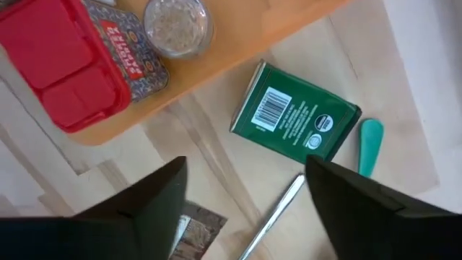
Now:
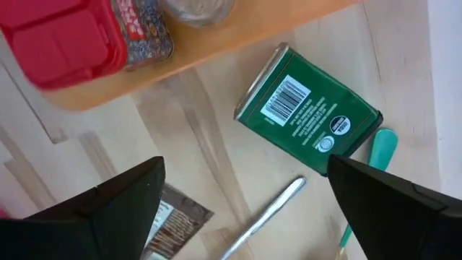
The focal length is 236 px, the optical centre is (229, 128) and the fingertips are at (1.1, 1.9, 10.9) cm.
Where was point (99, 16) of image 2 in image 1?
[105, 68]
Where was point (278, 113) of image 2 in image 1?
[267, 121]
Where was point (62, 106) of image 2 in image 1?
[84, 142]
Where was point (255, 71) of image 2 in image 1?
[243, 86]
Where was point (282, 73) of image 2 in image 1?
[264, 85]
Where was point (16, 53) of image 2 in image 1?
[46, 107]
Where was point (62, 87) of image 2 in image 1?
[83, 127]
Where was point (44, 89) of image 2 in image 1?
[69, 132]
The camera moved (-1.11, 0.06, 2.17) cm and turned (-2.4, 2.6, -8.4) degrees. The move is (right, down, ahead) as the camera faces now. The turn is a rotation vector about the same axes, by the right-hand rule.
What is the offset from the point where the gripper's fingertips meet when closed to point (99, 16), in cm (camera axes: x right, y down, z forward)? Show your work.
In image 1: (105, 68)
Lens distortion: small
Corrected for the turn = (105, 68) rotated by (2.4, -2.6, 8.4) degrees = (101, 37)
Shift in y = 37 - 16 = 21 px
Pixels from centre = 37 - 128 = -91 px
Depth = (focal length · move down - pixels from centre · move ahead) / shift = (236 · 0.06 - (-91) · 2.17) / 21 = (14.16 - (-197.47)) / 21 = 211.63 / 21 = 10.1 cm
Right of the camera = (x - centre x) · depth / focal length = (99 - 229) · 10.1 / 236 = -5.6 cm
Down from the camera = (y - centre y) · depth / focal length = (16 - 128) · 10.1 / 236 = -4.8 cm
From the fingertips = (right, down, depth) - fingertips = (-5.6, -4.8, 10.1) - (1.1, 1.9, 10.9) = (-6.7, -6.7, -0.8) cm
Between the fingers? no
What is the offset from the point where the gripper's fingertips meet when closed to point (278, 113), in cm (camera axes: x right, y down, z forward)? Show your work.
In image 1: (267, 121)
Lens distortion: small
Corrected for the turn = (267, 121) rotated by (2.4, -2.6, 8.4) degrees = (258, 116)
Shift in x = 258 - 278 = -20 px
Pixels from centre = 258 - 229 = 29 px
Depth = (focal length · move right - pixels from centre · move ahead) / shift = (236 · (-1.11) - 29 · 2.17) / (-20) = (-261.96 - 62.93) / (-20) = -324.89 / (-20) = 16.2 cm
Right of the camera = (x - centre x) · depth / focal length = (278 - 229) · 16.2 / 236 = 3.4 cm
Down from the camera = (y - centre y) · depth / focal length = (113 - 128) · 16.2 / 236 = -1.0 cm
From the fingertips = (right, down, depth) - fingertips = (3.4, -1.0, 16.2) - (1.1, 1.9, 10.9) = (2.3, -2.9, 5.3) cm
Between the fingers? no
